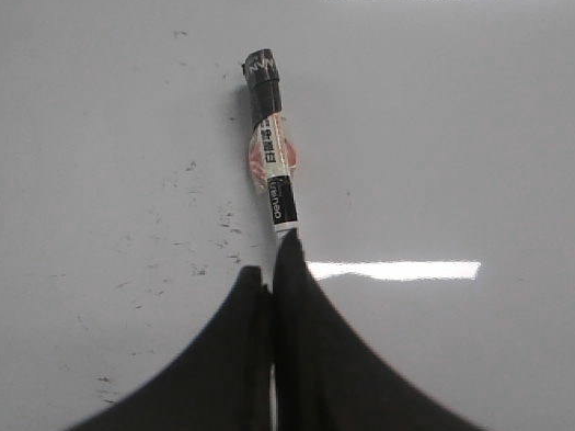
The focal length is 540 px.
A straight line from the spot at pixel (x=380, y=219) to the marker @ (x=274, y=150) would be 0.094 m long.
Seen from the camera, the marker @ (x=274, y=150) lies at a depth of 0.286 m.
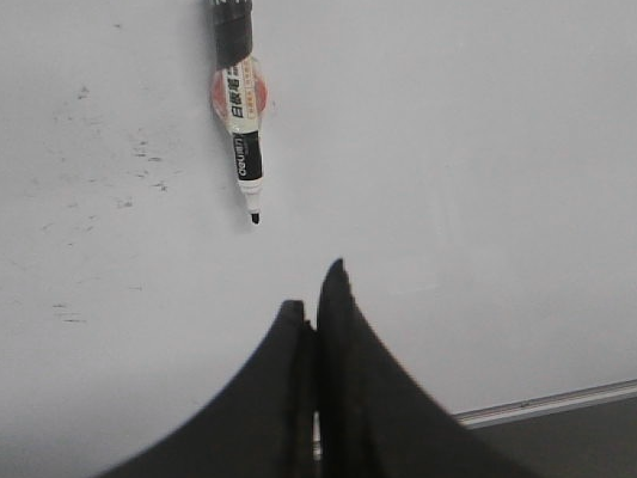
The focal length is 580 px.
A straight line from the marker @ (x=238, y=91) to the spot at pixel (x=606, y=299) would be 0.310 m long.
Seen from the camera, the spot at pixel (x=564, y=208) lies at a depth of 0.392 m.
